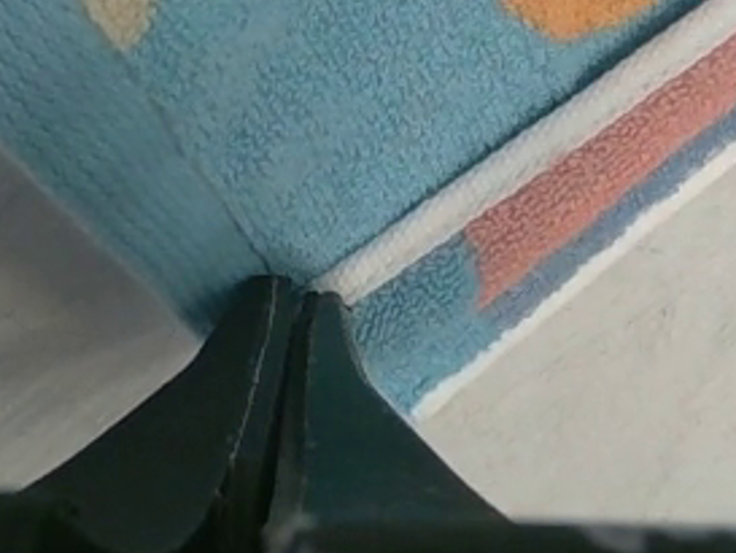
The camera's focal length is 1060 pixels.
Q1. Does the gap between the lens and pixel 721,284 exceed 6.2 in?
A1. yes

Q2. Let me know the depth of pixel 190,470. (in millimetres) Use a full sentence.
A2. The distance from the camera to pixel 190,470 is 84 mm.

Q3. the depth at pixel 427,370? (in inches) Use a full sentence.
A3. The distance from the camera to pixel 427,370 is 7.1 in.

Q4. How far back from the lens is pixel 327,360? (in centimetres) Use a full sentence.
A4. Along the camera's viewing axis, pixel 327,360 is 11.3 cm out.

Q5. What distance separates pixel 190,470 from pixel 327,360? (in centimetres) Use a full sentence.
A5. Measured point to point, pixel 190,470 and pixel 327,360 are 3.1 cm apart.

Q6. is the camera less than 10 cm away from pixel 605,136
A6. no

